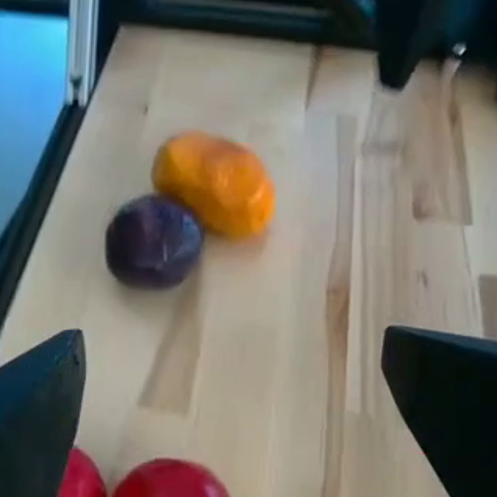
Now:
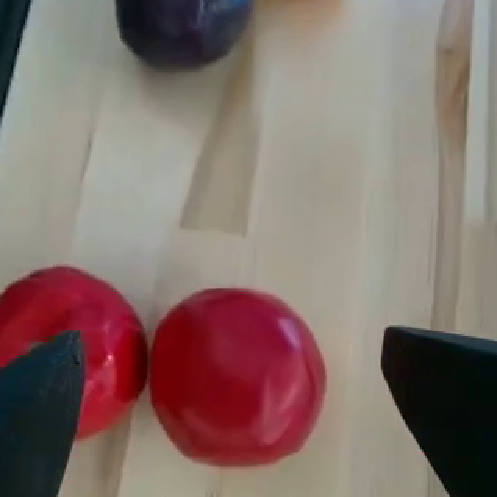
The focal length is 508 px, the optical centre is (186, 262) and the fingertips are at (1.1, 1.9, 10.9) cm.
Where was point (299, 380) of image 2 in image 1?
out of view
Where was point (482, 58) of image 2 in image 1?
[357, 296]
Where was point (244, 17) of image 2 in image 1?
[194, 261]
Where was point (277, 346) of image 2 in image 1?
out of view
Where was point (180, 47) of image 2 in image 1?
[147, 276]
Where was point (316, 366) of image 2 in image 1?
out of view
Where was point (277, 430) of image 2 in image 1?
out of view
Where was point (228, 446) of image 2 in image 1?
out of view
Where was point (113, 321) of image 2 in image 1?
[84, 479]
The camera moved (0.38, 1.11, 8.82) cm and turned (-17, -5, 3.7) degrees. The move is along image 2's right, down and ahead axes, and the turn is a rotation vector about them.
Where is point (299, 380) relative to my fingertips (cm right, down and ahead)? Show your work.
Match in image 1: out of view, so can't triangulate
Depth ≈ 16.9 cm
Right of the camera = (x − centre x) × depth ÷ focal length = (299 − 186) × 16.9 ÷ 508 = 3.8 cm
Down from the camera = (y − centre y) × depth ÷ focal length = (380 − 262) × 16.9 ÷ 508 = 3.9 cm
From the fingertips = (right, down, depth) − fingertips = (3.8, 3.9, 16.9) − (1.1, 1.9, 10.9) = (2.7, 2.0, 6.0) cm
Is that point where the fingertips would close? no
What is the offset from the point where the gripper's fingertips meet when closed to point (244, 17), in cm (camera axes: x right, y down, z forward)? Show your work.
Match in image 1: (194, 261)
Lens distortion: small
Corrected for the turn = (194, 261) rotated by (17, 5, -3.7) degrees = (235, 103)
Parallax in y = 103 − 17 = 86 px
Pixels from centre = 103 − 262 = -159 px
Depth = (focal length × move down − pixels from centre × move ahead) ÷ parallax = (508 × 1.11 − (-159) × 8.82) ÷ 86 = (563.88 − (-1402.38)) ÷ 86 = 1966.26 ÷ 86 = 22.9 cm
Right of the camera = (x − centre x) × depth ÷ focal length = (244 − 186) × 22.9 ÷ 508 = 2.6 cm
Down from the camera = (y − centre y) × depth ÷ focal length = (17 − 262) × 22.9 ÷ 508 = -11.0 cm
From the fingertips = (right, down, depth) − fingertips = (2.6, -11.0, 22.9) − (1.1, 1.9, 10.9) = (1.5, -12.9, 12.0) cm
Is that point where the fingertips would close? no
